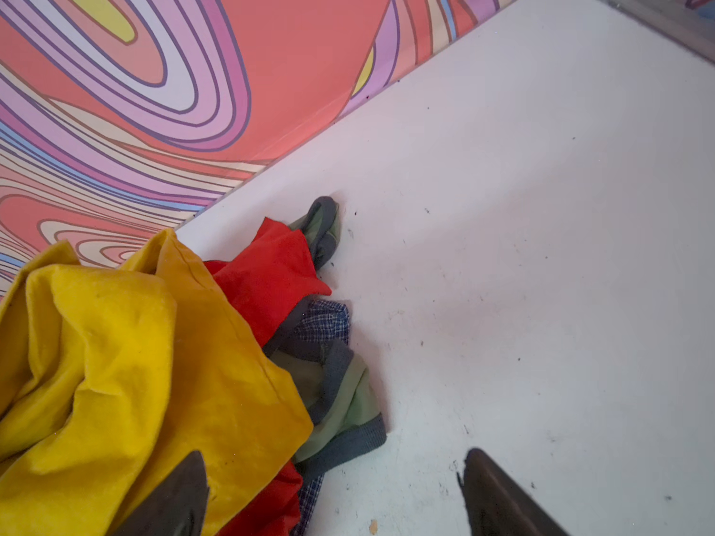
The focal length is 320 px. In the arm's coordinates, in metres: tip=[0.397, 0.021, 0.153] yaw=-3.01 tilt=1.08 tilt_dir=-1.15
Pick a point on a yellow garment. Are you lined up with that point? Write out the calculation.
Yellow garment: at (120, 365)
Going straight down, the gripper lands at: (431, 477)
Offset right in the picture: about -0.116 m
Offset up in the picture: about 0.047 m
Picture right, in the arm's axes = (cos(yaw), sin(yaw)) = (cos(-3.01), sin(-3.01)) = (-0.991, -0.131)
Picture up, in the arm's axes = (-sin(yaw), cos(yaw)) = (0.131, -0.991)
Move = offset right * picture right + offset up * picture up = -0.116 * (-0.991, -0.131) + 0.047 * (0.131, -0.991) = (0.121, -0.031) m
Target = tip + move = (0.397, 0.021) + (0.121, -0.031) = (0.518, -0.010) m
Distance to move = sqrt(0.121^2 + (-0.031)^2) = 0.125 m
Lined up (within 0.02 m)? 0.125 >= 0.02, so no
